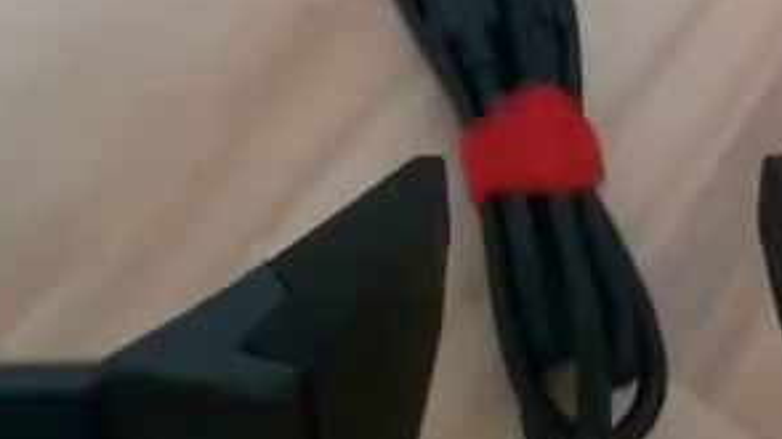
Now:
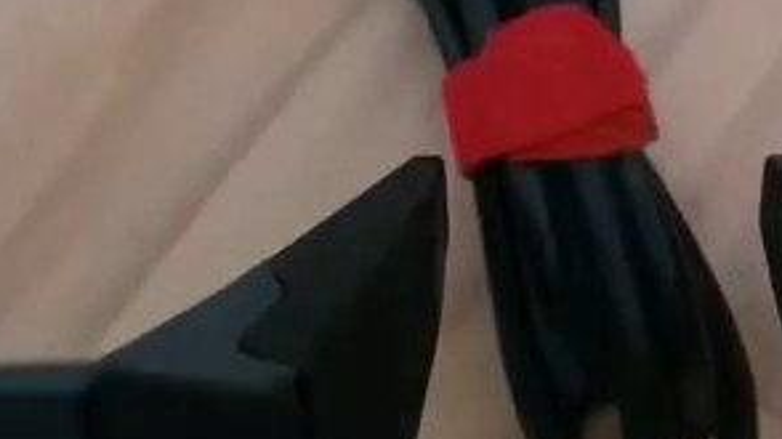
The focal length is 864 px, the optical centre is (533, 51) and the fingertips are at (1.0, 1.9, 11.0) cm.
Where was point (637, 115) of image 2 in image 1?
[592, 166]
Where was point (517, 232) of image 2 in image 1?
[511, 244]
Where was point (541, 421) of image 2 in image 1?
[520, 370]
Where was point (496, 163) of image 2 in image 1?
[495, 196]
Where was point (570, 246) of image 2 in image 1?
[547, 254]
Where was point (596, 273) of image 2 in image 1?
[565, 273]
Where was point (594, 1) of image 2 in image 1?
[566, 83]
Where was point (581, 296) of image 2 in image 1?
[549, 280]
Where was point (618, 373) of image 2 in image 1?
[577, 339]
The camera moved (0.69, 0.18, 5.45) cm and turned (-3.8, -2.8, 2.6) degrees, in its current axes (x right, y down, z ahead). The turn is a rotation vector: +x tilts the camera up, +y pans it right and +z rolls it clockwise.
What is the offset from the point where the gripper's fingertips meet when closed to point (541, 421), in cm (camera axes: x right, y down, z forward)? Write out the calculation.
Match in image 1: (520, 370)
Lens distortion: small
Without the rotation = (520, 370) rotated by (3.8, 2.8, -2.6) degrees = (575, 306)
Shift in y = 306 - 421 = -115 px
Pixels from centre = 306 - 51 = 255 px
Depth = (focal length · move down - pixels from centre · move ahead) / shift = (864 · 0.18 - 255 · 5.45) / (-115) = (155.52 - 1389.75) / (-115) = -1234.23 / (-115) = 10.7 cm
Right of the camera = (x - centre x) · depth / focal length = (541 - 533) · 10.7 / 864 = 0.1 cm
Down from the camera = (y - centre y) · depth / focal length = (421 - 51) · 10.7 / 864 = 4.6 cm
From the fingertips = (right, down, depth) - fingertips = (0.1, 4.6, 10.7) - (1.0, 1.9, 11.0) = (-0.9, 2.7, -0.3) cm
Between the fingers? no
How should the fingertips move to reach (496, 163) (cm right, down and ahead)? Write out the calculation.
Match in image 1: (495, 196)
Lens distortion: small
Without the rotation = (495, 196) rotated by (3.8, 2.8, -2.6) degrees = (543, 138)
Shift in x = 543 - 496 = 47 px
Pixels from centre = 543 - 533 = 10 px
Depth = (focal length · move right - pixels from centre · move ahead) / shift = (864 · 0.69 - 10 · 5.45) / 47 = (596.16 - 54.5) / 47 = 541.66 / 47 = 11.5 cm
Right of the camera = (x - centre x) · depth / focal length = (496 - 533) · 11.5 / 864 = -0.5 cm
Down from the camera = (y - centre y) · depth / focal length = (163 - 51) · 11.5 / 864 = 1.5 cm
From the fingertips = (right, down, depth) - fingertips = (-0.5, 1.5, 11.5) - (1.0, 1.9, 11.0) = (-1.5, -0.4, 0.5) cm
Between the fingers? maybe
